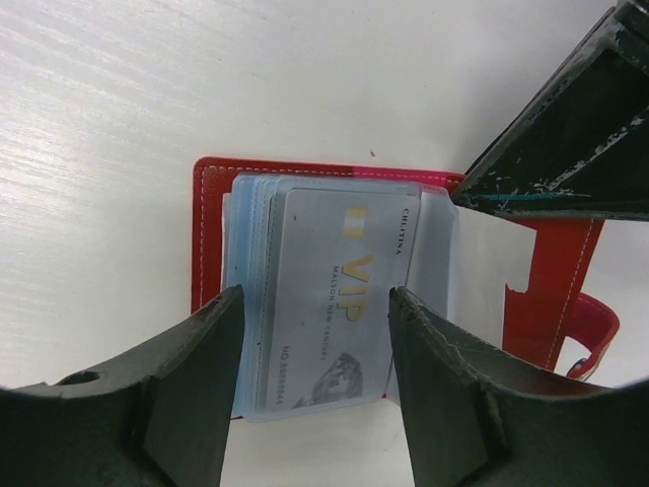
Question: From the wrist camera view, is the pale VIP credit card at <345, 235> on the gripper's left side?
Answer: no

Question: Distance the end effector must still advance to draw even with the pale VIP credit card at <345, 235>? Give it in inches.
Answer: 0.7 inches

